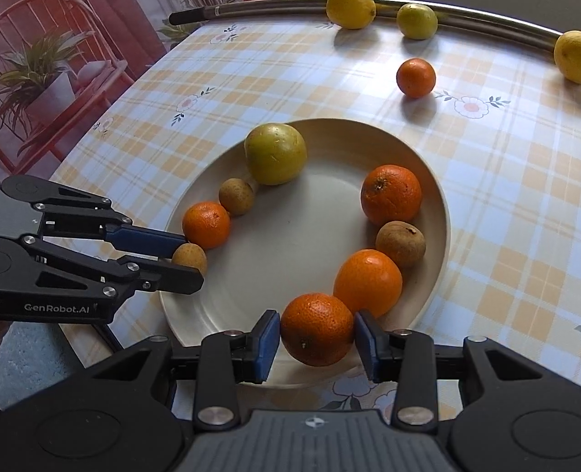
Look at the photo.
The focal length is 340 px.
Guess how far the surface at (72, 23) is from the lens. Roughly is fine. approximately 58 centimeters
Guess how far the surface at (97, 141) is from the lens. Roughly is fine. approximately 43 centimeters
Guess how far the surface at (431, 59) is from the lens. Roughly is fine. approximately 30 centimeters
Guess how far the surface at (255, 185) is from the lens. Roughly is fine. approximately 27 centimeters
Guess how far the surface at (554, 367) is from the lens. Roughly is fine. approximately 14 centimeters
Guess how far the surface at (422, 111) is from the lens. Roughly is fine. approximately 26 centimeters
